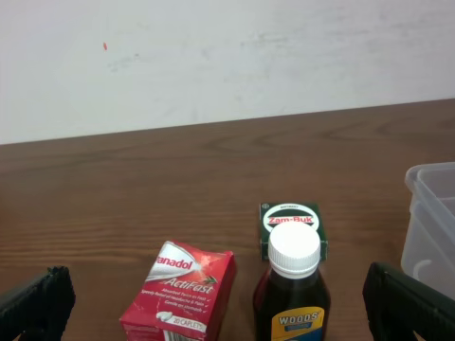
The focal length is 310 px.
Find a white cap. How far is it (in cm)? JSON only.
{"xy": [294, 247], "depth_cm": 17.7}
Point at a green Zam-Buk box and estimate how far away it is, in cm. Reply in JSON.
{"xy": [277, 213], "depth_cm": 32.8}
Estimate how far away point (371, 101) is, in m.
0.584
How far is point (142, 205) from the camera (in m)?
0.417
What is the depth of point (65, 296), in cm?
9.2
